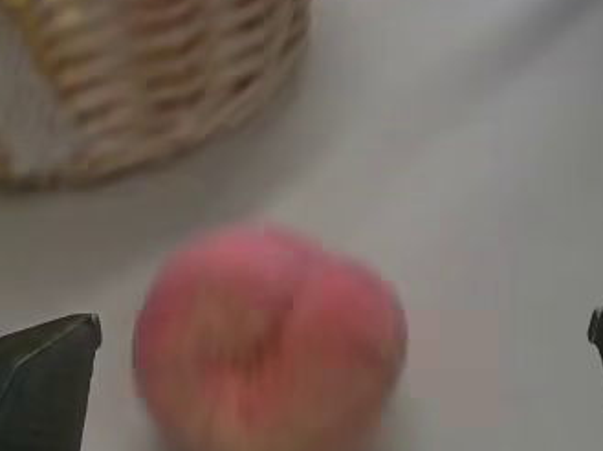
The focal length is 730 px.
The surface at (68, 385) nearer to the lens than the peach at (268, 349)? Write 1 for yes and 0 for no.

1

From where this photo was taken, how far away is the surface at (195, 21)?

That's 22 cm.

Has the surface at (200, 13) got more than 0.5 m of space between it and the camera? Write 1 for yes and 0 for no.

0

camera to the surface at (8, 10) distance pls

19 cm or so.

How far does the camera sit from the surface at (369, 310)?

Estimated at 15 cm.

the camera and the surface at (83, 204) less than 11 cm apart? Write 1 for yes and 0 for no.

0

